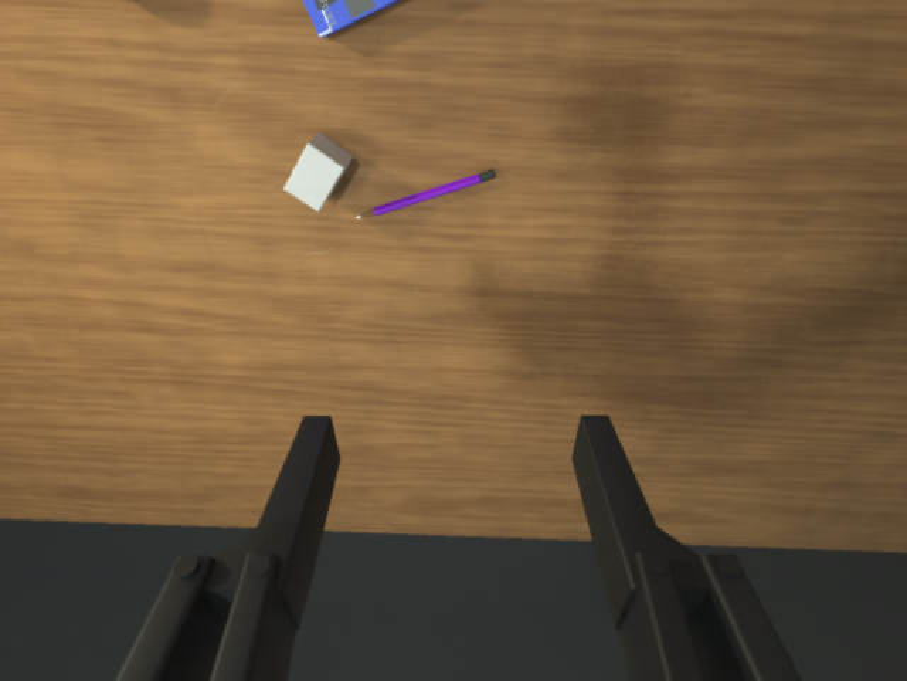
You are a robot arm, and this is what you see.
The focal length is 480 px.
Input: what's the forward distance to the pencil from the fingertips along the gripper's axis
Output: 10.6 in
Input: what's the forward distance to the block from the fingertips along the gripper's axis
Output: 9.7 in
Input: what's the forward distance to pixel (720, 138) from the fingertips along the gripper's axis
Output: 10.8 in
Input: what's the forward distance to pixel (350, 311) from the fingertips along the gripper's axis
Output: 10.8 in
Input: what's the forward distance to pixel (811, 254) from the fingertips along the gripper's axis
Output: 10.6 in
Input: Does the ray from the fingers go within 1.8 in of the pencil? Yes or no?
Output: yes
Input: Exercise: find the lateral displacement from the fingertips to the block.
Output: left: 3.8 in
